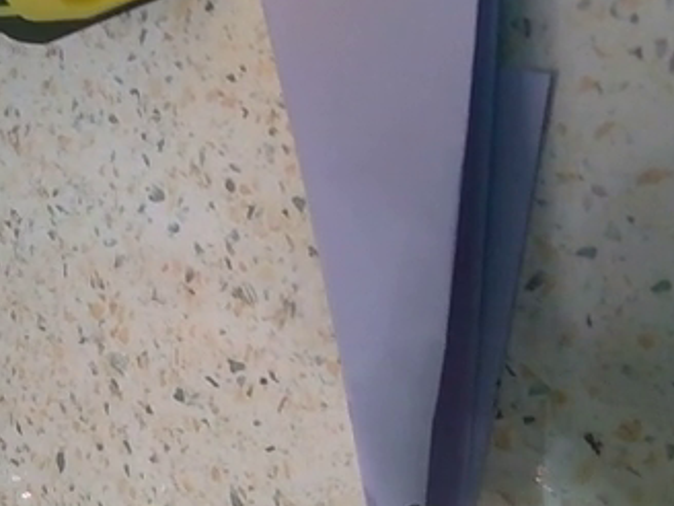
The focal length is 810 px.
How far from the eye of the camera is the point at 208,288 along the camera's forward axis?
0.150m

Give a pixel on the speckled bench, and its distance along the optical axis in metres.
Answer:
(33,266), 0.187 metres

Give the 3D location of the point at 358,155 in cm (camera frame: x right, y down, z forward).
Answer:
(0.3, -1.5, 12.7)

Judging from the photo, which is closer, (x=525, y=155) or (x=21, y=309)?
(x=525, y=155)

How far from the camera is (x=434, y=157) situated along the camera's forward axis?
0.118 metres

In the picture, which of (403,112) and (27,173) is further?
(27,173)

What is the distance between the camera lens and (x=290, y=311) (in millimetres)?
138

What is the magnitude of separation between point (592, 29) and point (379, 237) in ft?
0.139

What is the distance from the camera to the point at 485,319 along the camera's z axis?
4.53 inches

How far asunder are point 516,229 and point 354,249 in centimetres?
2.8

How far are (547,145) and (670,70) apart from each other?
1.7cm

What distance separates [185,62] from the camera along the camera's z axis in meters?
0.150

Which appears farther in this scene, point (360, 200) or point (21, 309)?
point (21, 309)

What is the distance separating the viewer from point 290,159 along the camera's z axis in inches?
5.35

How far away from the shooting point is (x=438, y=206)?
0.118 m

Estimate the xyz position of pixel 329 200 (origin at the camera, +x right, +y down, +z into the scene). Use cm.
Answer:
(-0.1, -0.8, 13.1)

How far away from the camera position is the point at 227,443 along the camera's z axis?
0.151 m

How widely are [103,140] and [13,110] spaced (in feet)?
0.122
